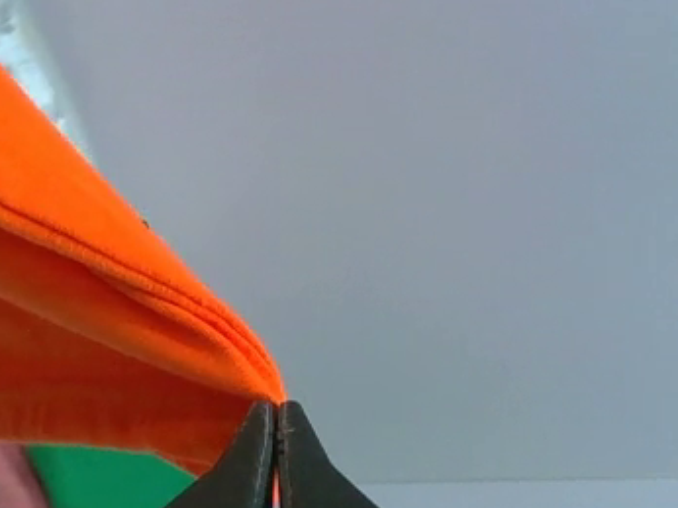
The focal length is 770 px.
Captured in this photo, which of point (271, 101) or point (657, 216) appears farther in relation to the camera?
point (271, 101)

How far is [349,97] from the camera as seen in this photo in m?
0.669

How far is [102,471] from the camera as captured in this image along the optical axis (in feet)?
1.801

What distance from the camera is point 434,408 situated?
2.464 feet

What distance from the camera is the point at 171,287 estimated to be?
13.5 cm

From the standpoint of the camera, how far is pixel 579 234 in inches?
25.11

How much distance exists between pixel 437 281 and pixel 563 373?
136 mm

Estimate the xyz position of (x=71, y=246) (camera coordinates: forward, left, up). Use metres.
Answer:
(0.130, 0.046, 0.001)

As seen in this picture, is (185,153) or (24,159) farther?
(185,153)

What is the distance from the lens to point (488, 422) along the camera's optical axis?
734 millimetres

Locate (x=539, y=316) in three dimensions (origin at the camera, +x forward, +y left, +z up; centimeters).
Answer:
(67.7, -17.2, -5.5)

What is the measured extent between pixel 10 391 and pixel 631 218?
537 millimetres

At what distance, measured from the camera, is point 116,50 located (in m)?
0.737

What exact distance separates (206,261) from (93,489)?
0.305 m

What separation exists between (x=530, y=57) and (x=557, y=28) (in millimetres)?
28

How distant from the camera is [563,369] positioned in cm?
68.6

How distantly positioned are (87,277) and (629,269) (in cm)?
56.8

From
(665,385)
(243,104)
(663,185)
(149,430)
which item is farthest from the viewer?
(243,104)

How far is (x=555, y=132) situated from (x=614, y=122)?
0.043m

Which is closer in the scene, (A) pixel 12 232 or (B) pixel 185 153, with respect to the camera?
(A) pixel 12 232

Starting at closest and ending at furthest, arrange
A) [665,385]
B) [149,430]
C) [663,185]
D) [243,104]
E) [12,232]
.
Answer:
[12,232], [149,430], [663,185], [665,385], [243,104]

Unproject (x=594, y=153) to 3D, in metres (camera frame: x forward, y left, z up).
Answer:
(0.610, -0.194, 0.075)

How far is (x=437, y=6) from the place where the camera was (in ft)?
2.016
